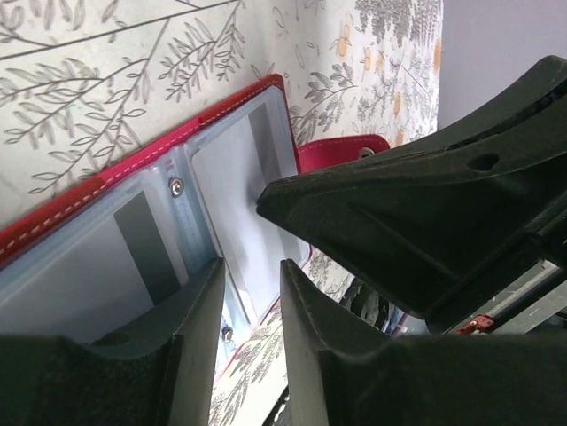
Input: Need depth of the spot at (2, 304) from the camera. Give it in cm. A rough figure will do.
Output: 8 cm
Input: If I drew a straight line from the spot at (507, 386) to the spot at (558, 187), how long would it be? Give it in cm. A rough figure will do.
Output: 12 cm
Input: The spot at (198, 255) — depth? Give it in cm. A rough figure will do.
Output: 14 cm
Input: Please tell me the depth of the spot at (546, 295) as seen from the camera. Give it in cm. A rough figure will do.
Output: 13 cm
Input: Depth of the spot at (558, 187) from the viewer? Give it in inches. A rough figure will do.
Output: 5 in
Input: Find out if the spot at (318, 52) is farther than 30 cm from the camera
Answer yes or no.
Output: no
